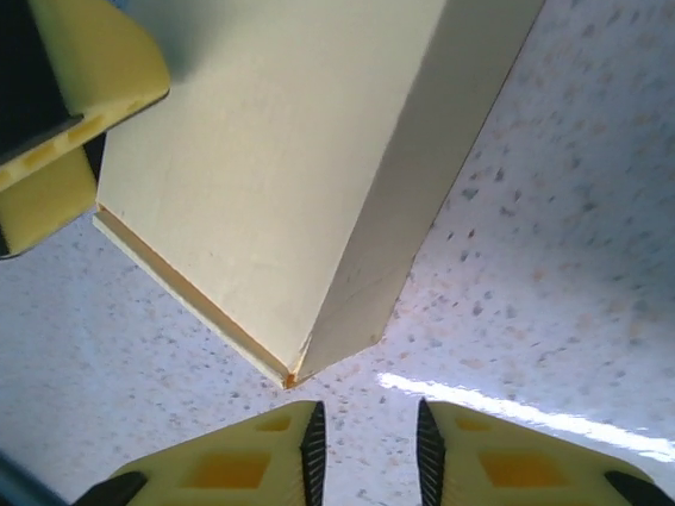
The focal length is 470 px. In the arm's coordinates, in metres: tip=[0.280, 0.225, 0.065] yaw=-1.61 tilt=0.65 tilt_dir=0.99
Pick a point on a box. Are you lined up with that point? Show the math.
Box: at (276, 192)
Where the gripper would land if lowered straight down: (475, 342)
Offset right in the image ~ -0.037 m
Offset up in the image ~ 0.046 m
Image right, in the arm's axes = (cos(yaw), sin(yaw)) = (cos(-1.61), sin(-1.61)) = (-0.039, -0.999)
Image up, in the arm's axes = (-sin(yaw), cos(yaw)) = (0.999, -0.039)
Move = offset right * image right + offset up * image up = -0.037 * (-0.039, -0.999) + 0.046 * (0.999, -0.039) = (0.047, 0.035) m
Goal = tip + move = (0.280, 0.225) + (0.047, 0.035) = (0.327, 0.260) m
Distance to move = sqrt(0.047**2 + 0.035**2) = 0.059 m
Lined up (within 0.02 m)? 0.059 >= 0.02, so no
